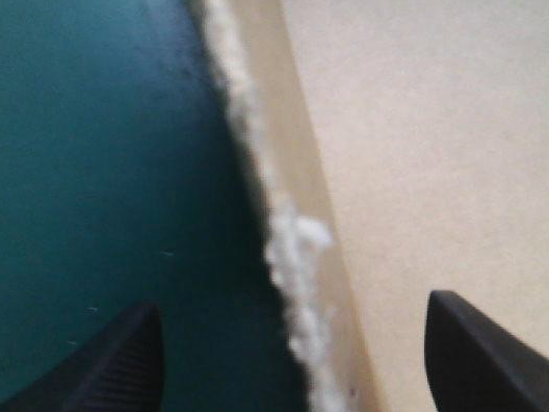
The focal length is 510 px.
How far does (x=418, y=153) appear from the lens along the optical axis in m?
0.170

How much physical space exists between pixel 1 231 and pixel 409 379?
0.145 m

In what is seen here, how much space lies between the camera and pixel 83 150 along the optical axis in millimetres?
160

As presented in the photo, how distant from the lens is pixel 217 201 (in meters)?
0.167

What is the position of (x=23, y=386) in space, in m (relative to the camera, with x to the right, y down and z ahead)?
(-0.082, 0.059, 0.173)

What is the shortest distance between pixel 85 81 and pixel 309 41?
0.069 m

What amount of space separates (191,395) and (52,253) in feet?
0.218

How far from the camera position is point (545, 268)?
18.1cm

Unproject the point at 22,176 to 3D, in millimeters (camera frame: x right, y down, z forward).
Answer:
(-77, -9, 160)

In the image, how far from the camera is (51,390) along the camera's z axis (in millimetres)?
81

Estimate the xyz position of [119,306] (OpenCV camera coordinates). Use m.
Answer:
(-0.051, 0.033, 0.171)

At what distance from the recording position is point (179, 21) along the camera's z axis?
15.6 cm

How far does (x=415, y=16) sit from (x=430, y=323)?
0.099 metres

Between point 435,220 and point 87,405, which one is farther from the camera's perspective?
point 435,220

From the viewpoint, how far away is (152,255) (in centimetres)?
16.8

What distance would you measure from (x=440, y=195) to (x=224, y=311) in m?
0.083

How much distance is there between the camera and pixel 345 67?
16.3 centimetres

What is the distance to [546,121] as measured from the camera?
0.171 metres

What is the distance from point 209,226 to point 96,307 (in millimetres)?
45

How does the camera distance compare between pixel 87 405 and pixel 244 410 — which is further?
pixel 244 410

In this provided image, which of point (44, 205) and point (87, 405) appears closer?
point (87, 405)
